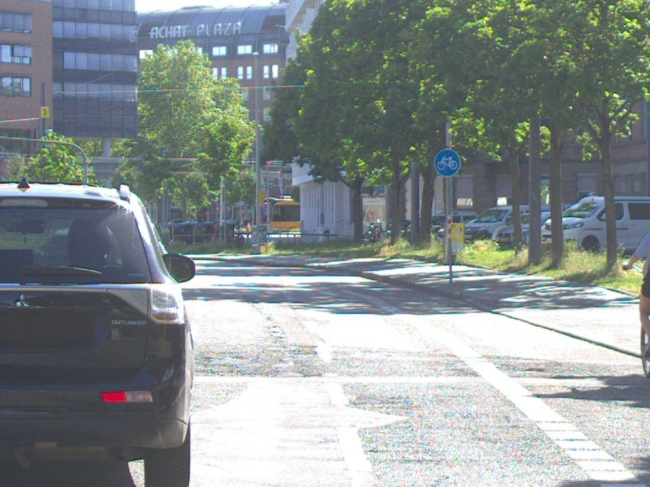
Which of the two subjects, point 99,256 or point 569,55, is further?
point 569,55

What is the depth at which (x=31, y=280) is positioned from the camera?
11.1 m

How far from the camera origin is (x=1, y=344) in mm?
11188

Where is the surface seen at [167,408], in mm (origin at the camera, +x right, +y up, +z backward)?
(-760, -789, -11216)

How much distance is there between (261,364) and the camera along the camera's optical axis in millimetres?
24375

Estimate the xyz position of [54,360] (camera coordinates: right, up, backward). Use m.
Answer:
(-1.29, -0.55, -11.08)

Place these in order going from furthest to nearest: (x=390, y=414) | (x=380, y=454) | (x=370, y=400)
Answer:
(x=370, y=400)
(x=390, y=414)
(x=380, y=454)

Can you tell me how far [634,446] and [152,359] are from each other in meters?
5.64

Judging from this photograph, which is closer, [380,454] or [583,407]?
[380,454]

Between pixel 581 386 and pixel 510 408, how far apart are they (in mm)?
2985

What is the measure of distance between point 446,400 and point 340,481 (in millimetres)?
6380

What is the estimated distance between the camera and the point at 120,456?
11144 mm

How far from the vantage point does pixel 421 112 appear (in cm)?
7630

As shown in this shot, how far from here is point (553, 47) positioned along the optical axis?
47.2 meters

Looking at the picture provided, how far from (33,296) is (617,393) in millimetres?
10897

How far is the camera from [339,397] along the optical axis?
65.4 feet

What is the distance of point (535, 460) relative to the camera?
14891 mm

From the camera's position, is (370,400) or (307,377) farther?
(307,377)

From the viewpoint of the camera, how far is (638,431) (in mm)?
17060

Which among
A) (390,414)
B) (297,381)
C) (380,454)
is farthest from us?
(297,381)

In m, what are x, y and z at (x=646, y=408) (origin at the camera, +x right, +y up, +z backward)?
(2.68, -1.37, -19.35)

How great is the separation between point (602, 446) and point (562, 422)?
66.7 inches

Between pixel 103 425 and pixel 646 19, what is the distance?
3993 cm
